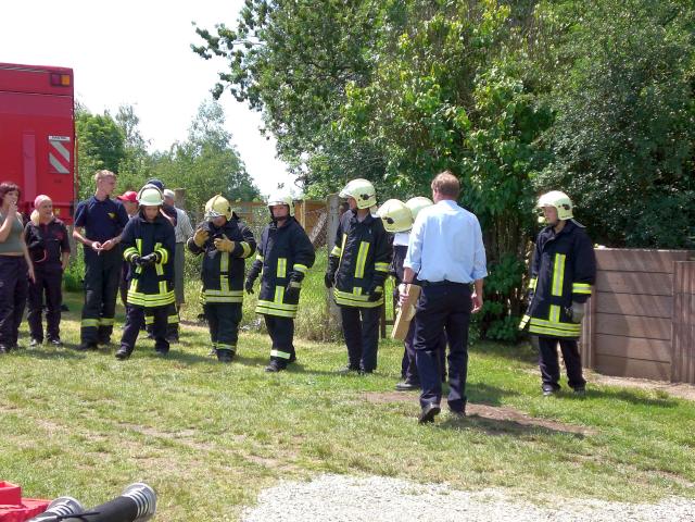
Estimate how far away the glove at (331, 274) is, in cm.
1175.0
